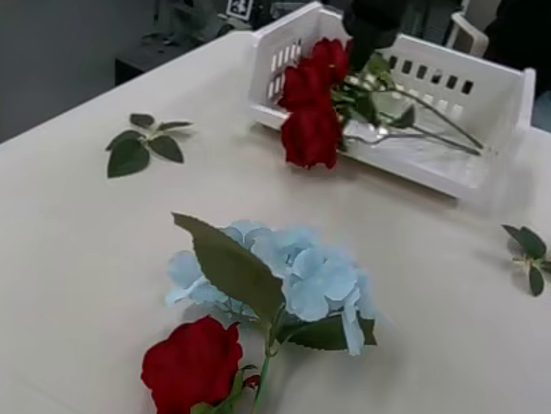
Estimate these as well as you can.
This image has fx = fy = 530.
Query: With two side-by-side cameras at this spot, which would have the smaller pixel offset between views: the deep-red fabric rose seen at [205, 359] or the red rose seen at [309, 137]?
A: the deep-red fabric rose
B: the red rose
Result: B
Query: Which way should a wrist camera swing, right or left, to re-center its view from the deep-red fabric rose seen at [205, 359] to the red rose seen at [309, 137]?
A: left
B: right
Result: B
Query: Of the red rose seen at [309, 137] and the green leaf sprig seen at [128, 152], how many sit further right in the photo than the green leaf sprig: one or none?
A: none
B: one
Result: B
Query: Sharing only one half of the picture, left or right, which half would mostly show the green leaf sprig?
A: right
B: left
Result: B
